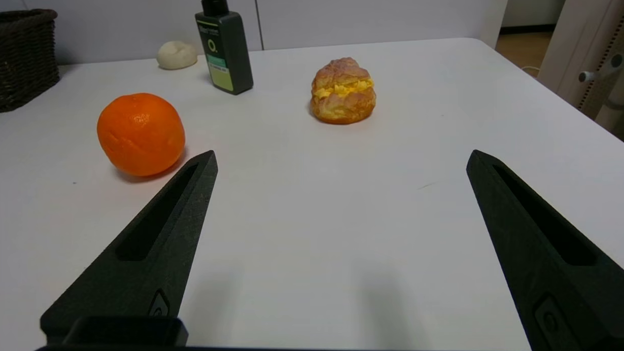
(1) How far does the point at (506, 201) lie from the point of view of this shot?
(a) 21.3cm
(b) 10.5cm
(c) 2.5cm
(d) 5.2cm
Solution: (b)
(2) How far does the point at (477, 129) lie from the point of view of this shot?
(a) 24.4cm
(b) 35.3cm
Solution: (b)
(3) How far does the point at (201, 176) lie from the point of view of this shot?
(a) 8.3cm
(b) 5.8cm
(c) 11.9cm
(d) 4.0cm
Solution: (c)
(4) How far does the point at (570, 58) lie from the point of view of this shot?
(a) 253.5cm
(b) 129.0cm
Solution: (b)
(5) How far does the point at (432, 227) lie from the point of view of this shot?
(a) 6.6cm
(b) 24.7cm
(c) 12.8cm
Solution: (b)
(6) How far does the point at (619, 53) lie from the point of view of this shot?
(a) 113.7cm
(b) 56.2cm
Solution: (a)
